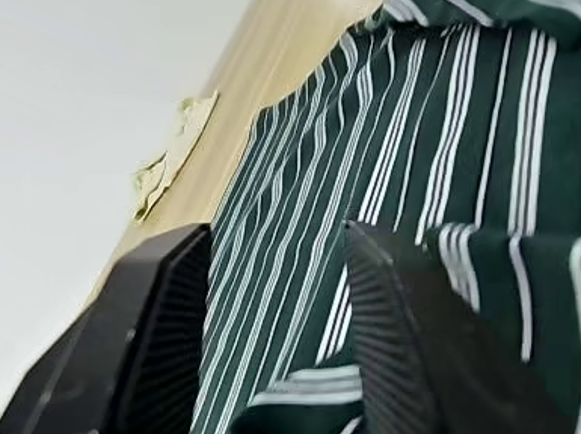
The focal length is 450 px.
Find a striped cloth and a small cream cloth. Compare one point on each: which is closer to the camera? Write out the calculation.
Striped cloth: at (530, 113), depth ≈ 15.7 cm
Small cream cloth: at (157, 174), depth ≈ 71.6 cm
Compare the depths: 15.7 < 71.6
Answer: striped cloth
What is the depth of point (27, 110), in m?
0.662
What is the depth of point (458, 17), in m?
0.212
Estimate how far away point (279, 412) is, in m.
0.162
